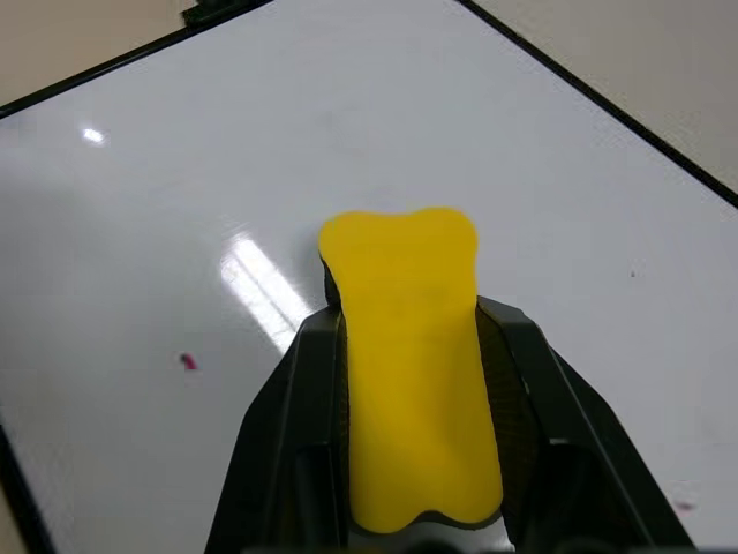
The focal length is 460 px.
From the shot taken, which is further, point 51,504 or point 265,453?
point 51,504

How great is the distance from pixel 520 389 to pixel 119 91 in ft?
0.460

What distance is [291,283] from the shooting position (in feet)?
0.371

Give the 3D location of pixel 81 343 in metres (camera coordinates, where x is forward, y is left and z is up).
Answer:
(0.104, 0.065, -0.015)

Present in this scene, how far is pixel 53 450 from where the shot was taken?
9.2 cm

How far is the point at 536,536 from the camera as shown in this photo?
68mm

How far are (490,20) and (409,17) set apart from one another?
2.8 centimetres

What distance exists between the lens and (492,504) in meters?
0.076

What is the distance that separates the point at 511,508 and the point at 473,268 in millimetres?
48

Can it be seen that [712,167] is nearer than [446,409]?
No

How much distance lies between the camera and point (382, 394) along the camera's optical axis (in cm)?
8.5

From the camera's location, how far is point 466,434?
0.081 m

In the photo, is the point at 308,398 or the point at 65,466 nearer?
the point at 308,398

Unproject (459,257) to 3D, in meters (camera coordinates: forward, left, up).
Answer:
(0.100, -0.021, 0.004)

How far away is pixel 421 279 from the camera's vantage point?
0.098m

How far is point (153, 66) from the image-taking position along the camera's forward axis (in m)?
0.142

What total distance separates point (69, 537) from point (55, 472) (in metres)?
0.013

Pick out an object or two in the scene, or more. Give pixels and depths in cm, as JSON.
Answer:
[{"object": "eraser", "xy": [411, 358], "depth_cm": 8.9}]
